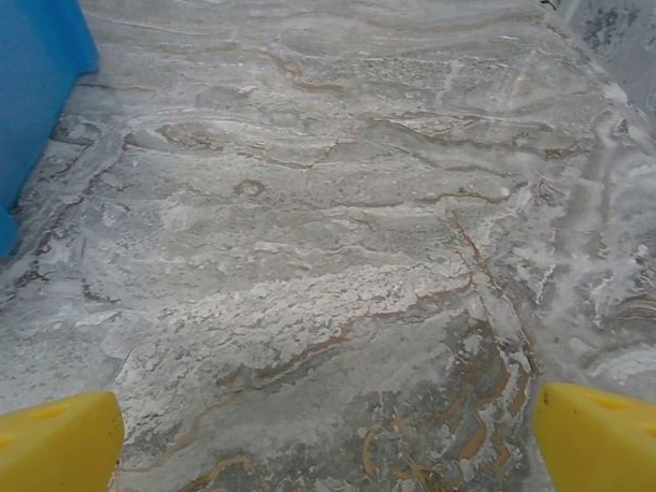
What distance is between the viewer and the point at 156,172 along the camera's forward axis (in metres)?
0.206

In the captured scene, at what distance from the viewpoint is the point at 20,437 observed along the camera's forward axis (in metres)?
0.069

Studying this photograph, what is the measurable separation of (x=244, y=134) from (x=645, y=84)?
0.325 meters

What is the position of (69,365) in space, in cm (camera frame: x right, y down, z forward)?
(-9.2, 4.3, 14.7)

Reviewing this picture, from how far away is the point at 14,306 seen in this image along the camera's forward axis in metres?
0.160

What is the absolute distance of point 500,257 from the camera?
0.182 meters

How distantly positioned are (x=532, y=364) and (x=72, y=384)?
16.4cm

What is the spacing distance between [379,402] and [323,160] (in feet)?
0.401

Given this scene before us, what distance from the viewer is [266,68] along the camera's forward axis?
0.866 feet

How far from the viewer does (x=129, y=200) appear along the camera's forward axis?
19.5cm

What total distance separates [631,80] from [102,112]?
399 mm

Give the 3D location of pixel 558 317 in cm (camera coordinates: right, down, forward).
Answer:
(9.1, 2.8, 16.6)

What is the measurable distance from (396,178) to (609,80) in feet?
0.574

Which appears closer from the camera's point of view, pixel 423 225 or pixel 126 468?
pixel 126 468

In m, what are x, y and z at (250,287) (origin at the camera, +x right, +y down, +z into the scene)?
(-0.031, 0.017, 0.169)

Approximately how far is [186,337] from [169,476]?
4.6cm

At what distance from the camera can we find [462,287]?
172mm

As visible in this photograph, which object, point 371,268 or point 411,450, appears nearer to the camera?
point 411,450

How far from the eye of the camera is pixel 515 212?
0.198 m

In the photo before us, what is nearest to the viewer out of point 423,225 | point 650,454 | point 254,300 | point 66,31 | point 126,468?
point 650,454

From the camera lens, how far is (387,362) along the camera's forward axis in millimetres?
152

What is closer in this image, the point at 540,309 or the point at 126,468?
the point at 126,468

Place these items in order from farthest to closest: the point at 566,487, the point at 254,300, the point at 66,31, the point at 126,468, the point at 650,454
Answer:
the point at 66,31 > the point at 254,300 > the point at 126,468 > the point at 566,487 > the point at 650,454
